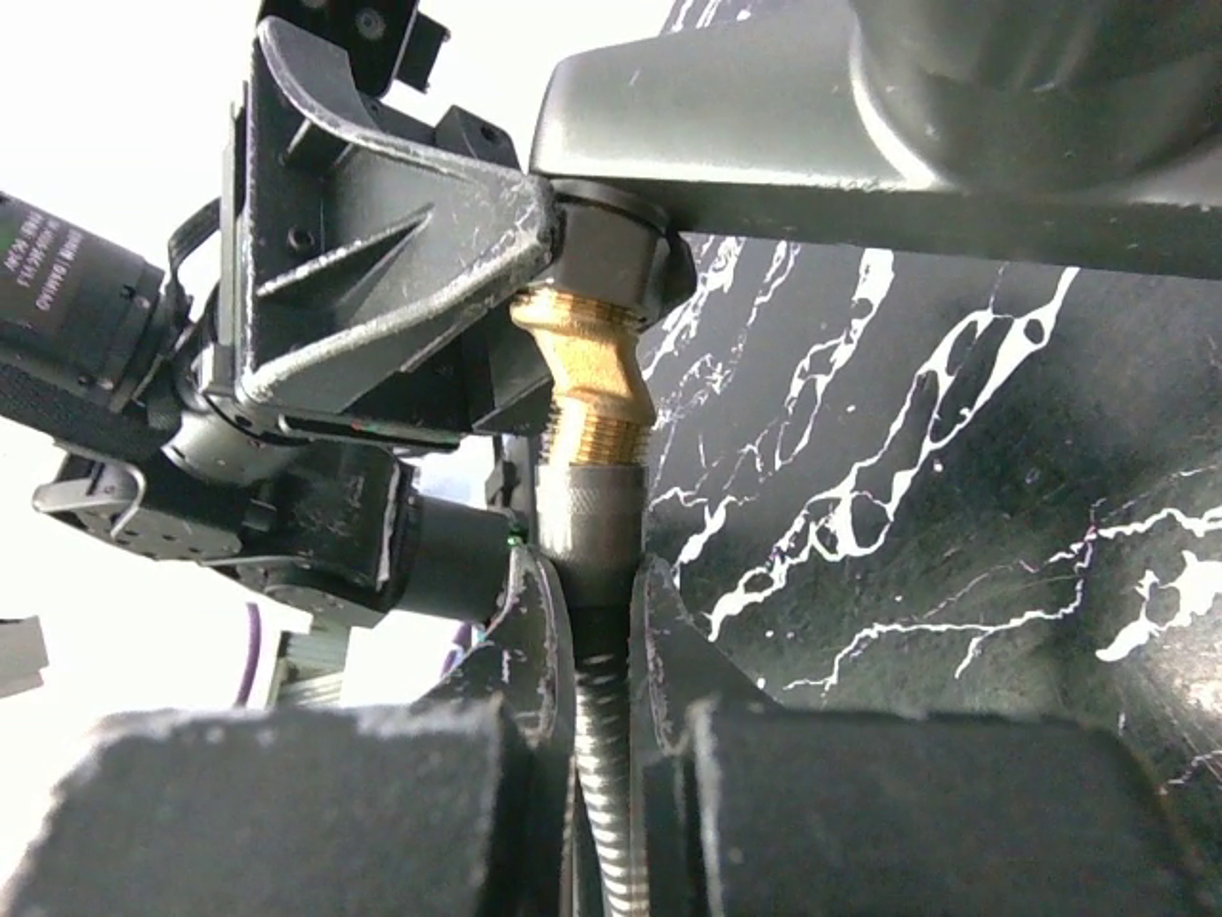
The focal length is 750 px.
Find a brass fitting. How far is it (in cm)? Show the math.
Pixel: (604, 415)
Opposite edges: (567, 293), (608, 466)
Size in pixels = √((608 − 567)² + (466 − 293)²) = 178 px
Real size ≈ 3.1 cm
Depth = focal length × real size / size in pixels = 750 × 3.1 / 178 = 13.1 cm
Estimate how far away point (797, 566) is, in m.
0.22
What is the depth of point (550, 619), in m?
0.10
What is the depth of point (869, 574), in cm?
19.5
